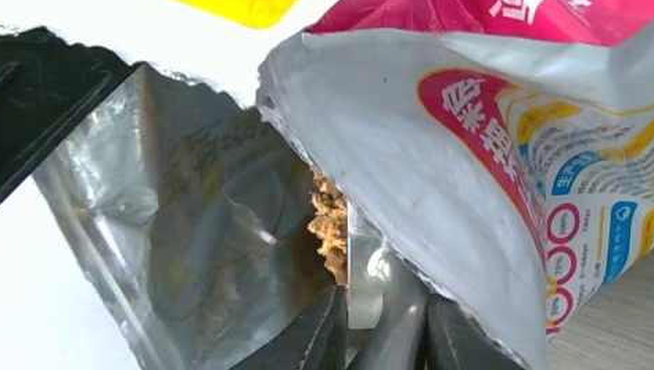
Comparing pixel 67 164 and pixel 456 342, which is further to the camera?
pixel 67 164

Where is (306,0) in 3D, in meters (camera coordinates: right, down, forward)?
(-0.004, -0.043, 0.147)

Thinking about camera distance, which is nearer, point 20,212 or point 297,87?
point 297,87

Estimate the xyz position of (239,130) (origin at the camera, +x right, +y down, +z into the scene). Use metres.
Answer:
(-0.038, -0.023, 0.271)

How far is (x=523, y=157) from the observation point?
18.8cm

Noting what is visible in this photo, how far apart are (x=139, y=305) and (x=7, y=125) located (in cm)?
7.8

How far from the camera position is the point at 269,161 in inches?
11.18

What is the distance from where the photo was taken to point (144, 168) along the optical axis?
225 millimetres

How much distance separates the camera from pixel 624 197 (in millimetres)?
237

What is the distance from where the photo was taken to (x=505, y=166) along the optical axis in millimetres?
163

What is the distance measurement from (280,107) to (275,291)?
0.157 meters

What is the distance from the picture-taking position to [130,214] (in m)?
0.226

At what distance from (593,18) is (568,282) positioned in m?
0.117

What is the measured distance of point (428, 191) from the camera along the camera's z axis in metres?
0.144

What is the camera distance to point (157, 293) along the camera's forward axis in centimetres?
23.6

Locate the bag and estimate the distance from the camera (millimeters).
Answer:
[525,114], 175 millimeters

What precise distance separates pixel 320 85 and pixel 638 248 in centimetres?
19.5
